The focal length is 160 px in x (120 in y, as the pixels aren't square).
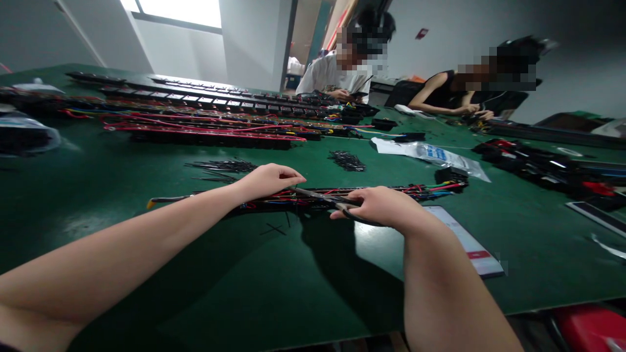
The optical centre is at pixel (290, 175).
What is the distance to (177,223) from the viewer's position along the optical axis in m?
0.19

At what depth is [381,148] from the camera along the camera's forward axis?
0.58m

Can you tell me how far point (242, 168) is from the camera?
0.38 m

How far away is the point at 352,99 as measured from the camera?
3.165 ft

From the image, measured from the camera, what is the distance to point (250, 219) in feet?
0.93

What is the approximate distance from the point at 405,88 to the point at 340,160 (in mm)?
1651

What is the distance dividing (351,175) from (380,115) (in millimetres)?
791

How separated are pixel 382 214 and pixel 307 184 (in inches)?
6.98

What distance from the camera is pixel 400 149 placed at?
58.6 centimetres

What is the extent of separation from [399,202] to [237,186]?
22.7cm

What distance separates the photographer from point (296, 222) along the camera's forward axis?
28.8 cm

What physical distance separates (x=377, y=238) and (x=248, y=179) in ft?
0.89

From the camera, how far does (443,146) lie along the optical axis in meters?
0.69

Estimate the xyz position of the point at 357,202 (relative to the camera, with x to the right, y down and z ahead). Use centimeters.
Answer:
(11.6, 6.2, 27.2)

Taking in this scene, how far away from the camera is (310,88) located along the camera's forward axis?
3.558ft

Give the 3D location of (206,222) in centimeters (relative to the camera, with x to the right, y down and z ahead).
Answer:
(-11.2, 8.3, 20.9)

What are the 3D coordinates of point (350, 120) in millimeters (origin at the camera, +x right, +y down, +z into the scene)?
(286, -348, 745)

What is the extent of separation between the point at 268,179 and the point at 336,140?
435 millimetres
